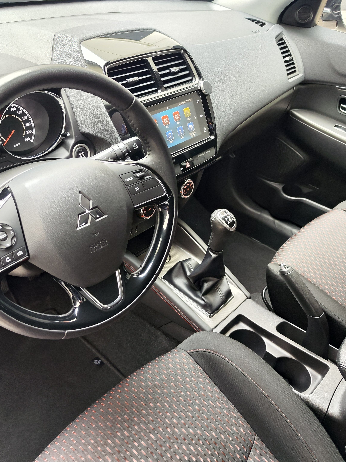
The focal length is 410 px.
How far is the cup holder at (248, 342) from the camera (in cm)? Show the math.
Endpoints: (233, 331), (265, 352)
Real size ≈ 8.9 cm
Size in the image = sqrt((265 - 233)^2 + (352 - 331)^2) = 38 px
Depth = focal length * real size / size in the image = 410 * 8.9 / 38 = 96.0 cm
